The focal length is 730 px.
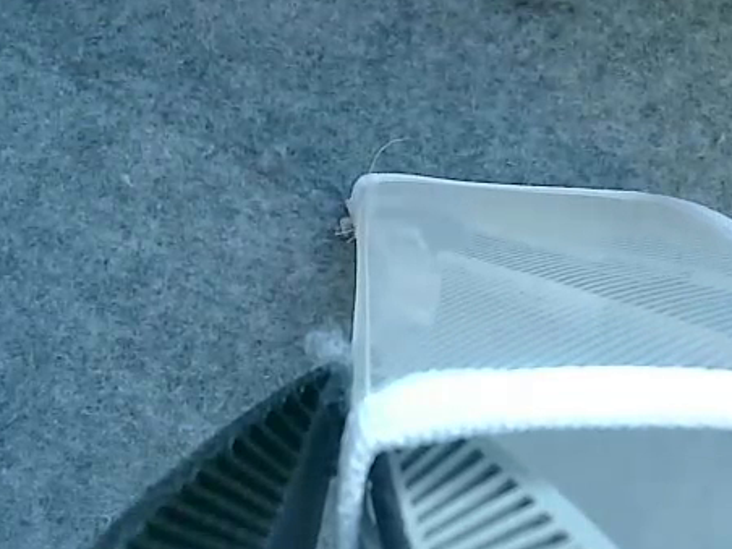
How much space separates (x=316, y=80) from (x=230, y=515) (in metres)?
0.227

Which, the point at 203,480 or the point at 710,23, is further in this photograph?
the point at 710,23

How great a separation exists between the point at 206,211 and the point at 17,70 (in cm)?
9.4

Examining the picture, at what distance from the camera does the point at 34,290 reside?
0.927ft

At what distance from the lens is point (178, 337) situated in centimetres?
28.2

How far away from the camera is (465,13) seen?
0.302 m

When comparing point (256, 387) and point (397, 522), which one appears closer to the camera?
point (397, 522)

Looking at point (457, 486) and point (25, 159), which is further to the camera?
point (25, 159)

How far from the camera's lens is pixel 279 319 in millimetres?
284

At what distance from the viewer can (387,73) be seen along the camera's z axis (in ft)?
0.975

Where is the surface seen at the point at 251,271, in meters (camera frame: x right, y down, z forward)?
(-0.045, -0.001, 0.286)

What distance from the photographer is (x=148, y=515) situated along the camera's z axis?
0.097 meters

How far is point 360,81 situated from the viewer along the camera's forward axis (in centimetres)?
29.7

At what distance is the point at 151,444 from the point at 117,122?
0.126 m

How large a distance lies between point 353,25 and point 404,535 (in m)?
0.245

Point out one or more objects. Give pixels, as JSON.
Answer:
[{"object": "pouch", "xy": [590, 310]}]

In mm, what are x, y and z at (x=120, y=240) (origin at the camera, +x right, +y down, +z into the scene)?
(-95, -13, 286)

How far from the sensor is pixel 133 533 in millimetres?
94
